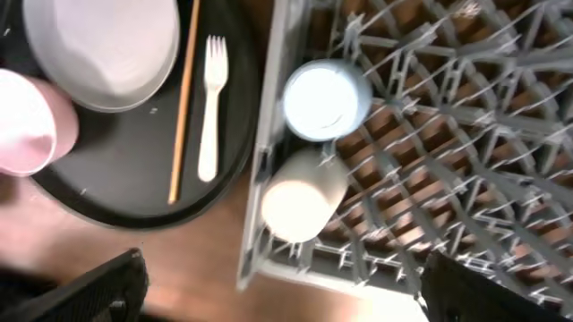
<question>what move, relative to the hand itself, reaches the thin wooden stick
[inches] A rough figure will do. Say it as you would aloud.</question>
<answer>Four inches to the left / one inch up / ten inches forward</answer>
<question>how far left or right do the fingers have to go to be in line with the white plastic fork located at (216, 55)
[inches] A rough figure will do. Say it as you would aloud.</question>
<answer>Three inches to the left</answer>
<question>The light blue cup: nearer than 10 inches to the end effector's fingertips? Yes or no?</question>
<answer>Yes</answer>
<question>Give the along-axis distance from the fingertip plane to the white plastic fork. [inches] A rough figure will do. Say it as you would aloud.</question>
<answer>Ten inches</answer>
